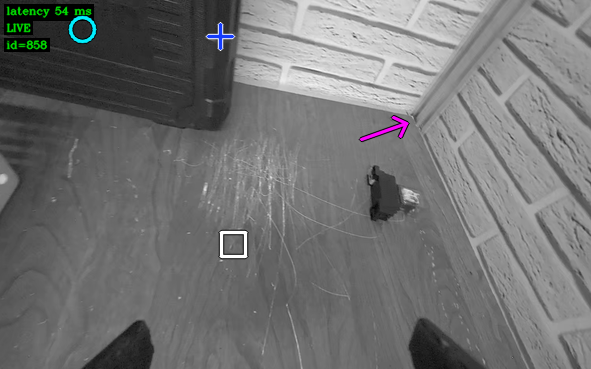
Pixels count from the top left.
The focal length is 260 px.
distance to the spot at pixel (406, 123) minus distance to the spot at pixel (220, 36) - 9.8 inches
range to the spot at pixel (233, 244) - 10.5 inches
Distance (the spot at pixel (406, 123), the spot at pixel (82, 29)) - 18.7 inches
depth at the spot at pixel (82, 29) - 9.2 inches
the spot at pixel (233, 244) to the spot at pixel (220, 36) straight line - 7.4 inches
